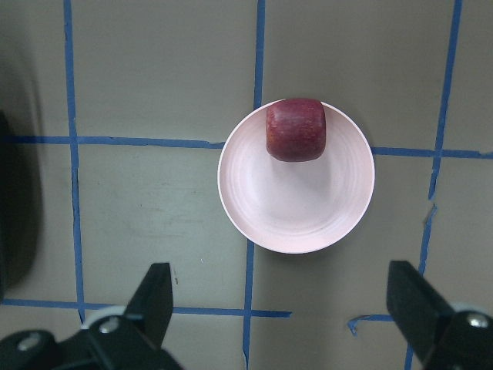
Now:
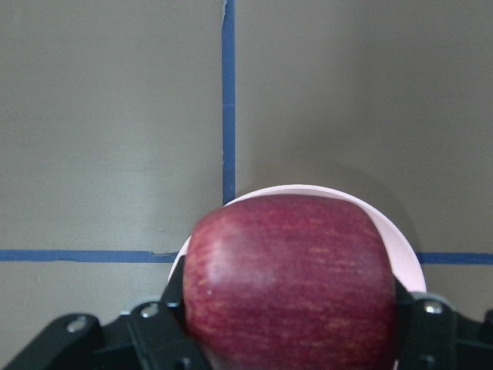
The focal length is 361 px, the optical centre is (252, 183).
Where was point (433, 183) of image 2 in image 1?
[382, 104]
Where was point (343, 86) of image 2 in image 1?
[330, 41]
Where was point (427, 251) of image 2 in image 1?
[378, 147]
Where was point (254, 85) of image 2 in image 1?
[275, 39]
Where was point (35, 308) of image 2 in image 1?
[133, 177]
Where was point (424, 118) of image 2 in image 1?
[378, 62]
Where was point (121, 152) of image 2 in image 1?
[192, 77]
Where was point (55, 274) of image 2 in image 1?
[147, 155]
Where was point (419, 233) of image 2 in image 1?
[373, 135]
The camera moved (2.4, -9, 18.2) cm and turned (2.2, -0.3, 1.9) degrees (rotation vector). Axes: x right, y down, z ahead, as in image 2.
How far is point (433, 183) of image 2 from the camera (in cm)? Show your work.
Match in image 1: (382, 104)
Lens distortion: small
Without the rotation = (382, 104) rotated by (-2.2, 0.3, -1.9) degrees = (381, 114)
Parallax in y = 114 − 183 = -69 px
Pixels from centre = 114 − 183 = -69 px
Depth = (focal length × move down − pixels from centre × move ahead) / parallax = (361 × (-9) − (-69) × 18.2) / (-69) = (-3249 − (-1255.8)) / (-69) = -1993.2 / (-69) = 28.9 cm
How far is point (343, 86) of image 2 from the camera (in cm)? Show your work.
Match in image 1: (330, 41)
Lens distortion: small
Without the rotation = (330, 41) rotated by (-2.2, 0.3, -1.9) degrees = (326, 54)
Parallax in y = 54 − 86 = -32 px
Pixels from centre = 54 − 183 = -129 px
Depth = (focal length × move down − pixels from centre × move ahead) / parallax = (361 × (-9) − (-129) × 18.2) / (-32) = (-3249 − (-2347.8)) / (-32) = -901.2 / (-32) = 28.2 cm
